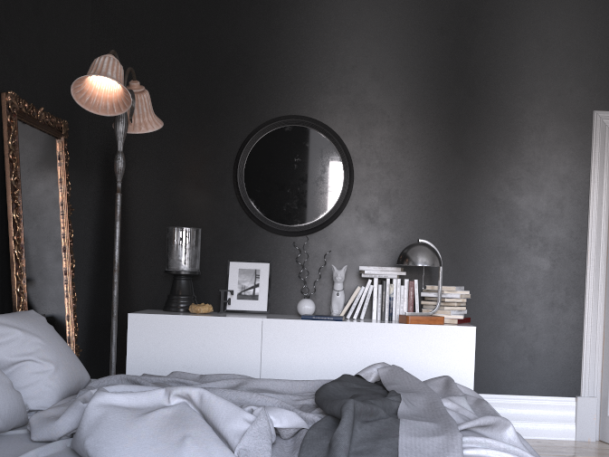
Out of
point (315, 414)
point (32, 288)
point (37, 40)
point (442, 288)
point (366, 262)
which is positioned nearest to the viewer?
point (315, 414)

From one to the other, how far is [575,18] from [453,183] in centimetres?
156

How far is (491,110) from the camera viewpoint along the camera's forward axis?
6.17 meters

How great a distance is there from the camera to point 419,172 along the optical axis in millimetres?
6168

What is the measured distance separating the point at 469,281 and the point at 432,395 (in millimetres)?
2885

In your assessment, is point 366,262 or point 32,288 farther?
point 366,262

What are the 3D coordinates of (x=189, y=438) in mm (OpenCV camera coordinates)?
(-352, 643, 2439)

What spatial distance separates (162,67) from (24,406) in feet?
12.4

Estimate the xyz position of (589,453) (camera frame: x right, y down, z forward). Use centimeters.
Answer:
(202, 160, 552)

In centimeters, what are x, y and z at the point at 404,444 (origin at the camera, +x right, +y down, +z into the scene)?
(31, 67, 243)

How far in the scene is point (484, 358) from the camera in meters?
6.07

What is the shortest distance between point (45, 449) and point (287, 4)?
4.43 metres

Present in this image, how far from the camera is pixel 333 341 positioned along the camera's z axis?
18.0ft

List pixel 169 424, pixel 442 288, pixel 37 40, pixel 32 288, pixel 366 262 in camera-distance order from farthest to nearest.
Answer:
1. pixel 366 262
2. pixel 442 288
3. pixel 37 40
4. pixel 32 288
5. pixel 169 424

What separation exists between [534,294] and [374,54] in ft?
7.26

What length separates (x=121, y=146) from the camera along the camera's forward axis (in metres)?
4.80

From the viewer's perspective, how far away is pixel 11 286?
194 inches

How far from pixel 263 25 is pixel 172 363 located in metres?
2.66

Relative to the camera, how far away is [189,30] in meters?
6.30

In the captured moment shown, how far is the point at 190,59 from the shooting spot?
629cm

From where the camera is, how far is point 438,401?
10.6 feet

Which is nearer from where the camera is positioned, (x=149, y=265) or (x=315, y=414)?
(x=315, y=414)

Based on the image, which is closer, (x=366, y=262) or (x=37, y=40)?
(x=37, y=40)
